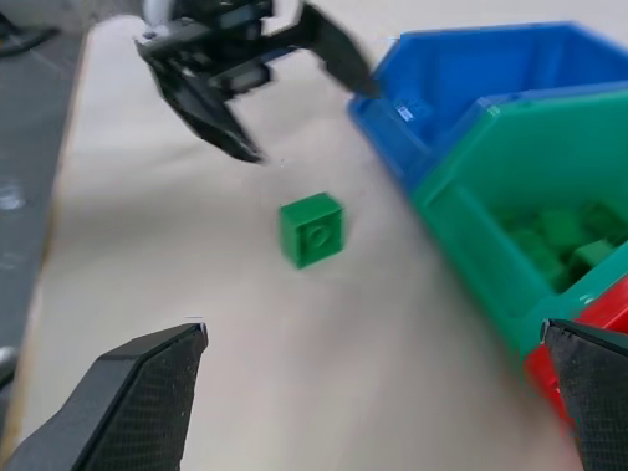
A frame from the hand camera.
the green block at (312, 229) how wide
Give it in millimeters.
about 37 mm
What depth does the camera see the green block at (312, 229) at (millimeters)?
about 274 mm
